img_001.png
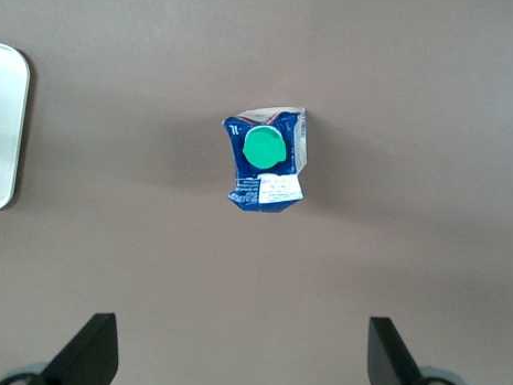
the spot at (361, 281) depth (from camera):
0.553 meters
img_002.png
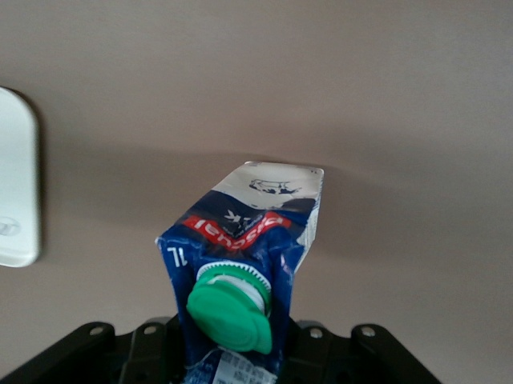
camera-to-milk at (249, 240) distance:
0.111 meters
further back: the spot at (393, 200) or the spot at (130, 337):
The spot at (393, 200)
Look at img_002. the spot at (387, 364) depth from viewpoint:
0.092 meters
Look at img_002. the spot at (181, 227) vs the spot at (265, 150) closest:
The spot at (181, 227)
